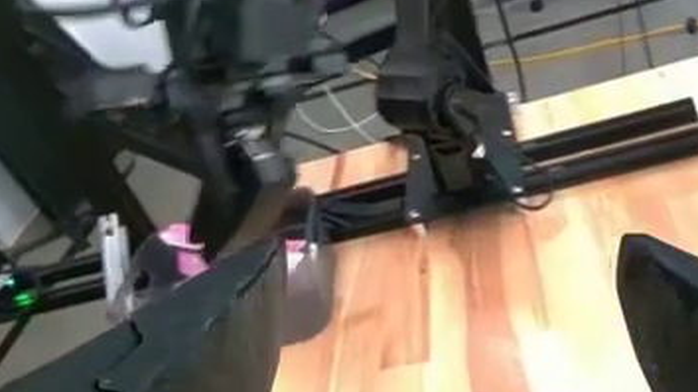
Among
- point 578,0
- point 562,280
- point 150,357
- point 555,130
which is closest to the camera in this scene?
point 150,357

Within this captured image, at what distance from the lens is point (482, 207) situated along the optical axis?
65.9 centimetres

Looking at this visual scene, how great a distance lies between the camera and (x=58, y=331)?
100.11 inches

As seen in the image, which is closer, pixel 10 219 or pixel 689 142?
pixel 689 142

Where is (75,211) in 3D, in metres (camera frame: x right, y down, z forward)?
(-1.350, 0.072, 3.294)

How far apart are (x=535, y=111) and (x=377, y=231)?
0.253 meters

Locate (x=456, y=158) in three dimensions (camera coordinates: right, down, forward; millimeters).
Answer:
(110, -39, 641)

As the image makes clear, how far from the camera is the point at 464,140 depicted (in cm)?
61.6

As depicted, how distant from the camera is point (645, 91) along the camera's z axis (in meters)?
0.708

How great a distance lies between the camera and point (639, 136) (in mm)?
641

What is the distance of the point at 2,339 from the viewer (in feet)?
8.700

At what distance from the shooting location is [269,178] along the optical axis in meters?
0.419

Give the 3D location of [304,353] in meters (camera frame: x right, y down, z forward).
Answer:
(-0.038, 0.143, 0.596)

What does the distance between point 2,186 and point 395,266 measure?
118.93 inches

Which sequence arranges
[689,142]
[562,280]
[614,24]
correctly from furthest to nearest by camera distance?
[614,24] > [689,142] > [562,280]

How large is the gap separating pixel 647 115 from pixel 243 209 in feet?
1.490

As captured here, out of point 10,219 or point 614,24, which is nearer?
point 614,24

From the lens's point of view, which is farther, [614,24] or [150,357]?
[614,24]

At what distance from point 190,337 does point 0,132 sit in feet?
11.042

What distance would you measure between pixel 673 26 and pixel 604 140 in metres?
2.280

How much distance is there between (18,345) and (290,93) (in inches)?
100.83

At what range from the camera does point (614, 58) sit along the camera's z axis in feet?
8.297

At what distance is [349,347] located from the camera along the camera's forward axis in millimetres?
578
